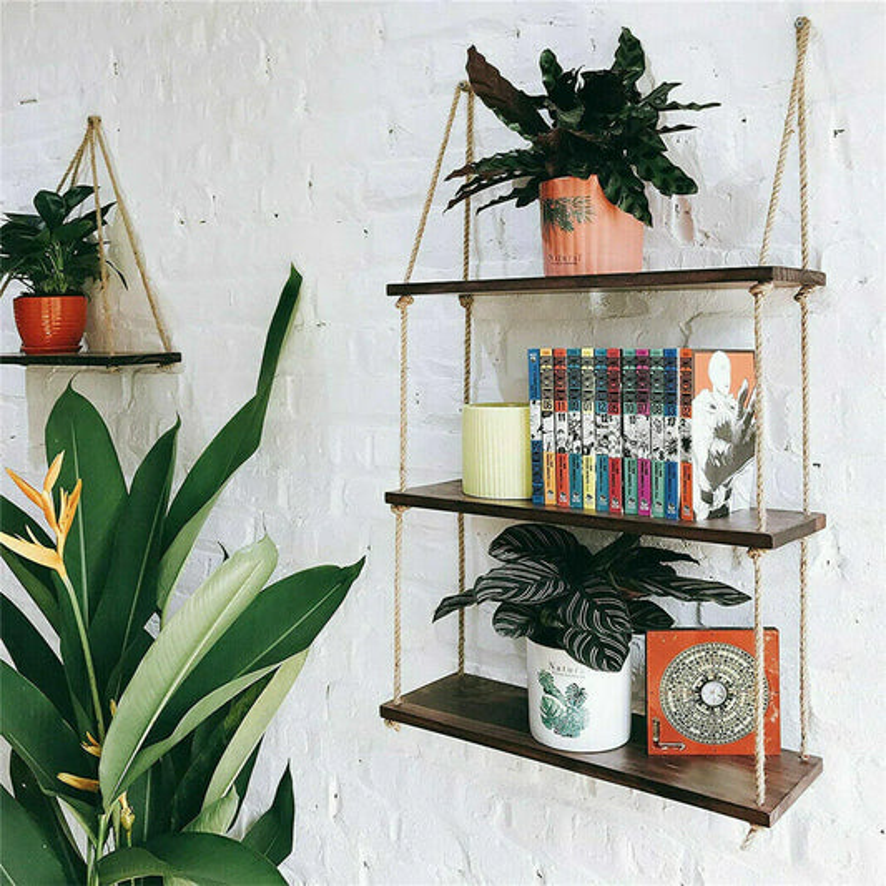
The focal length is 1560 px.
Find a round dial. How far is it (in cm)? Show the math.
Pixel: (710, 694)
Edges: (703, 644), (717, 743)
Span in the image = sqrt((717 - 703)^2 + (743 - 644)^2) = 100 px
Physical span ≈ 10.6 cm
Depth = focal length * physical span / span in the image = 1560 * 10.6 / 100 = 165.4 cm
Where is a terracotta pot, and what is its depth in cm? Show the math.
Pixel: (587, 230)
Edges: (541, 191), (640, 270)
Span in the image = sqrt((640 - 541)^2 + (270 - 191)^2) = 127 px
Physical span ≈ 13.2 cm
Depth = focal length * physical span / span in the image = 1560 * 13.2 / 127 = 162.1 cm
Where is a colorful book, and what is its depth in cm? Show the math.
Pixel: (672, 436)
Edges: (672, 348), (672, 519)
Span in the image = 519 - 348 = 171 px
Physical span ≈ 17.4 cm
Depth = focal length * physical span / span in the image = 1560 * 17.4 / 171 = 158.7 cm
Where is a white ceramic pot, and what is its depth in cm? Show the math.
Pixel: (575, 702)
Edges: (527, 665), (625, 740)
Span in the image = sqrt((625 - 527)^2 + (740 - 665)^2) = 123 px
Physical span ≈ 13.2 cm
Depth = focal length * physical span / span in the image = 1560 * 13.2 / 123 = 167.4 cm
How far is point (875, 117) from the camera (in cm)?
158.7
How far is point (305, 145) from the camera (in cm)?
208.5
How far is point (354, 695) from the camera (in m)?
2.093
